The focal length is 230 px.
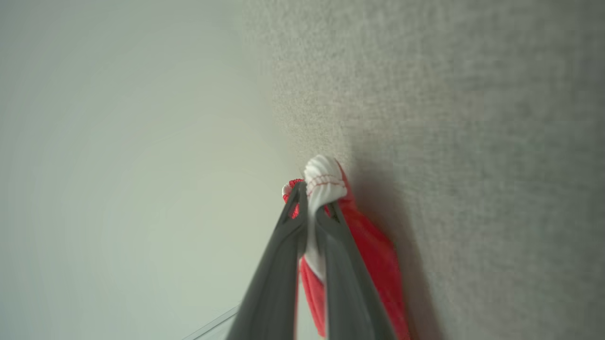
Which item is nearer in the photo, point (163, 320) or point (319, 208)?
point (319, 208)

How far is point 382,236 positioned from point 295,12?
111mm

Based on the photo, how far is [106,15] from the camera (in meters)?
0.42

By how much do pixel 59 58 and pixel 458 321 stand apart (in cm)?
67.4

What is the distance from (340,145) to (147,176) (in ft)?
1.80

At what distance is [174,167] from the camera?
54.3cm

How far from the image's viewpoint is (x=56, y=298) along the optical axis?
48.0 centimetres

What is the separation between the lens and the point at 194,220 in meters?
0.59

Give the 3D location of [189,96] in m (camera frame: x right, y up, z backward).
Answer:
(-0.250, 0.162, -0.513)

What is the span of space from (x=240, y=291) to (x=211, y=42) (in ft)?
2.22

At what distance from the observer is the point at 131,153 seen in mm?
502

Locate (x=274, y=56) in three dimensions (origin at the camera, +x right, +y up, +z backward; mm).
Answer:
(-19, 76, -156)

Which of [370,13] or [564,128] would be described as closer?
[564,128]

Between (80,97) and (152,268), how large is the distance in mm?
427

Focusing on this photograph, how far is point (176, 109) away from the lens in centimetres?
51.1

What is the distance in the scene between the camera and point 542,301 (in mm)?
61

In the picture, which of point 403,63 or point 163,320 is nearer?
point 403,63

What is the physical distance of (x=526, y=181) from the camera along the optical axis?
0.168 ft

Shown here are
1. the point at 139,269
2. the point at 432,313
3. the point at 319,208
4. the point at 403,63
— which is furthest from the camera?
the point at 139,269

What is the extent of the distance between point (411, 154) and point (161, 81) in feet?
1.83

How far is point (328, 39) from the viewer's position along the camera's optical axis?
3.55 inches

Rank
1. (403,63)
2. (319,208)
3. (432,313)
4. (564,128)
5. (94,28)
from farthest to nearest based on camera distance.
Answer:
(94,28) > (432,313) > (319,208) > (403,63) > (564,128)

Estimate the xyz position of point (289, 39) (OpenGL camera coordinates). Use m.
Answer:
(-0.007, 0.068, -0.121)
